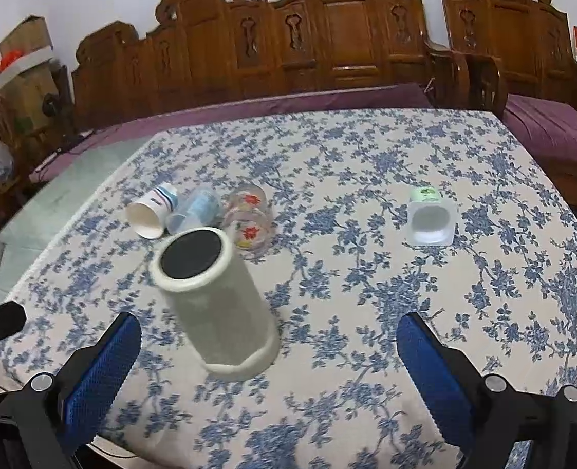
From the camera, how far is the surface at (88, 432) in millimetres?
Answer: About 62mm
how far away is the surface at (355, 268) from the camera in this shot
In millimetres, please.
Answer: About 370mm
Work out how far the surface at (330, 393) is from the camera's viewpoint. In millimetres, please.
Answer: About 261mm
